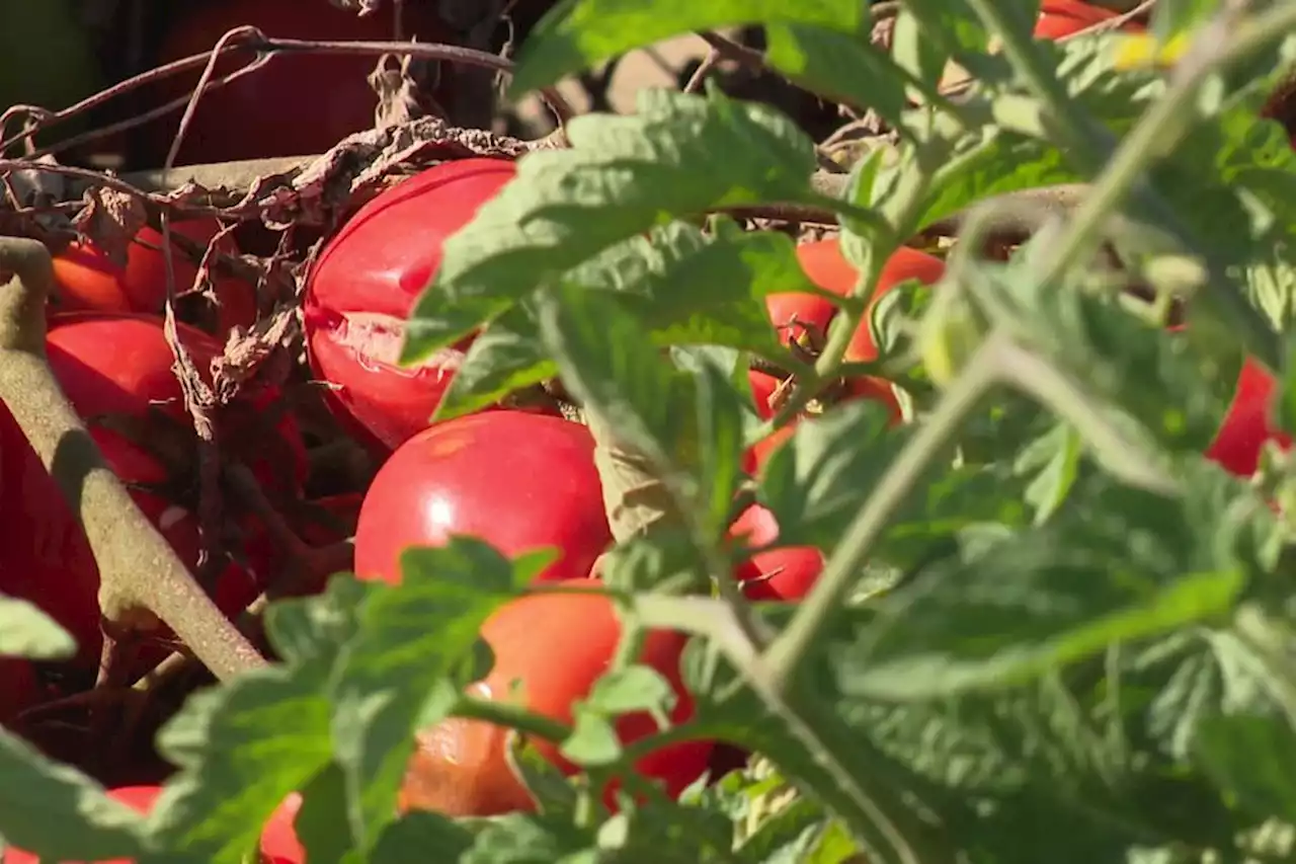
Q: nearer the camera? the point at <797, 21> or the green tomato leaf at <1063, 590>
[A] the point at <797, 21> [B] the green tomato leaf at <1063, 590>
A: [B]
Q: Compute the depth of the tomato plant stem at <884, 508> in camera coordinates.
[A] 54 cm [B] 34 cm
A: [A]
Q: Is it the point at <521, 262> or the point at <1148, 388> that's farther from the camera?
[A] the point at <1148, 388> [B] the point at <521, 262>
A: [B]
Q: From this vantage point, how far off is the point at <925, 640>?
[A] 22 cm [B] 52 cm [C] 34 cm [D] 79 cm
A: [B]
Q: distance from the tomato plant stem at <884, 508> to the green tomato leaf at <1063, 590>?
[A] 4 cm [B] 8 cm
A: [A]
